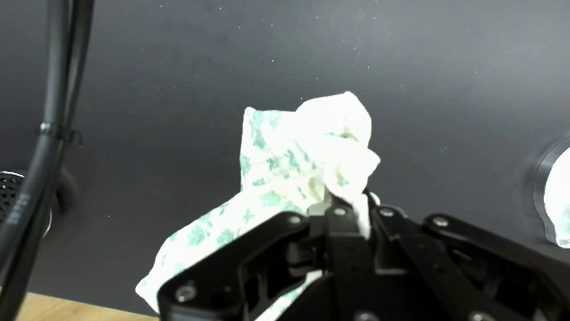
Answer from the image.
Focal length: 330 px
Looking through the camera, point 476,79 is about 43 cm away.
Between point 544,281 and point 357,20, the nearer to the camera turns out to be point 544,281.
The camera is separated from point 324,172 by 16 cm.
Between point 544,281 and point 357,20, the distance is 36 cm.
